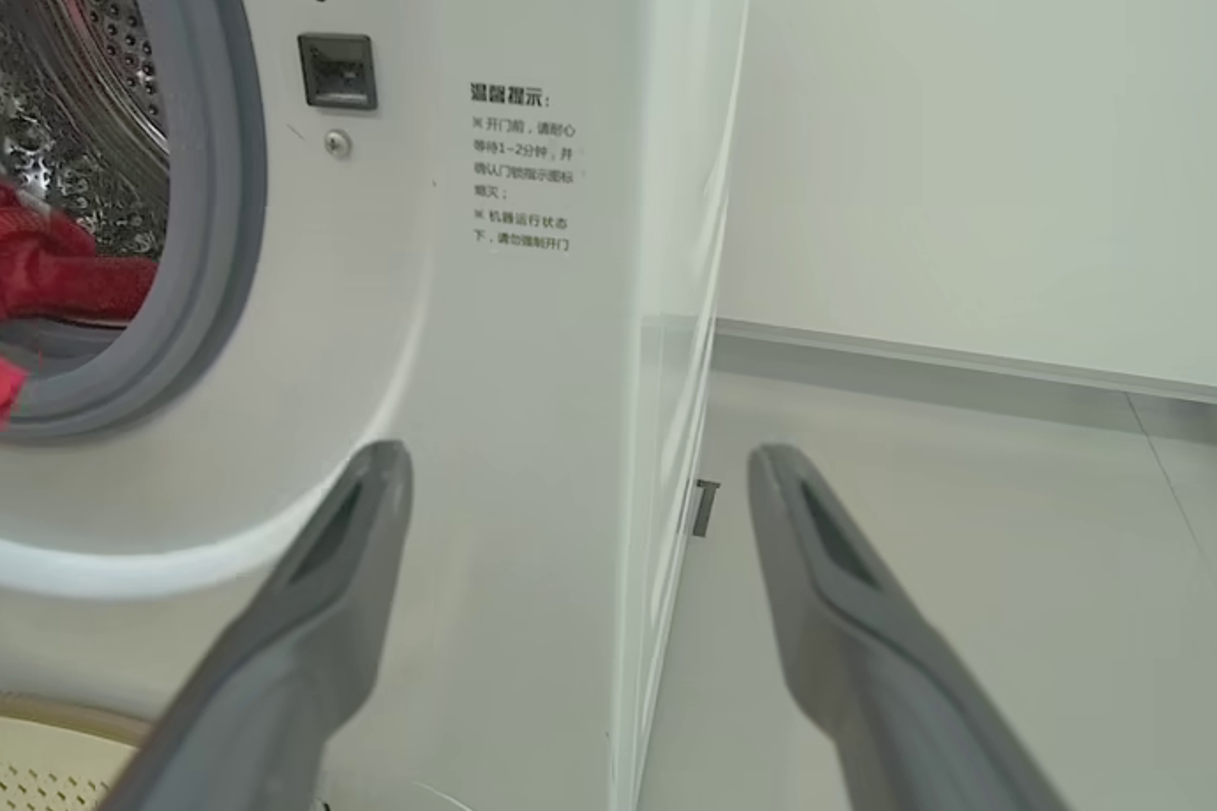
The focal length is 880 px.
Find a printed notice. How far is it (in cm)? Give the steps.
Location: (526, 157)
Edge pixels: (524, 85), (524, 254)
Apparent size = 254 − 85 = 169 px
Real size ≈ 4.5 cm
Distance from the camera = focal length × real size / apparent size = 880 × 4.5 / 169 = 23.4 cm
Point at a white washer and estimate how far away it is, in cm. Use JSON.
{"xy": [425, 207], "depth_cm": 24.9}
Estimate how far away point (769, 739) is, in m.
0.578
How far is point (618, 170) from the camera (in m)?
0.223
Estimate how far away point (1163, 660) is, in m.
0.638
